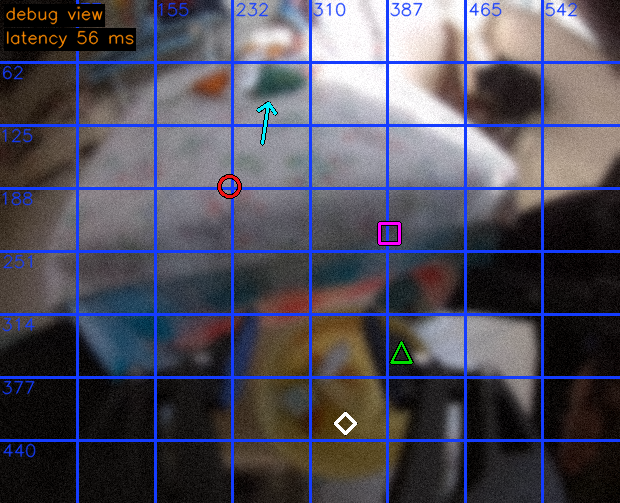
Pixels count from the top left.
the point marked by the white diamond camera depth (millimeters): 346
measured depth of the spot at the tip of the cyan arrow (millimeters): 225
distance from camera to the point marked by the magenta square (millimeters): 178
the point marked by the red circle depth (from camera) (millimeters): 140
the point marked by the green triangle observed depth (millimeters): 78
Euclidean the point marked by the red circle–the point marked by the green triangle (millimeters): 130
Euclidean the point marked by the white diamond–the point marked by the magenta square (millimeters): 364
